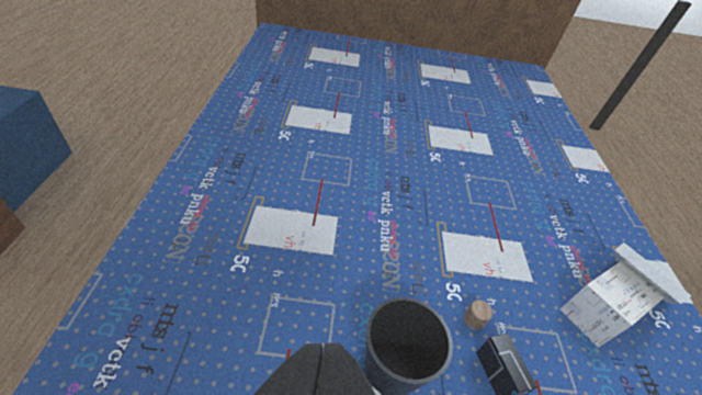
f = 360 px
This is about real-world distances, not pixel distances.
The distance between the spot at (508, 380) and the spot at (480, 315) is 2.6 inches.
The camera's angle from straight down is 45°.
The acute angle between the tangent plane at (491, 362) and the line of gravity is 0°.
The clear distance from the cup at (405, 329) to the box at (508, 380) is 2.5 inches.
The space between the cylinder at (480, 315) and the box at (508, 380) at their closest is 0.8 inches.
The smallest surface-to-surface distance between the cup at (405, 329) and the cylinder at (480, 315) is 2.9 inches.
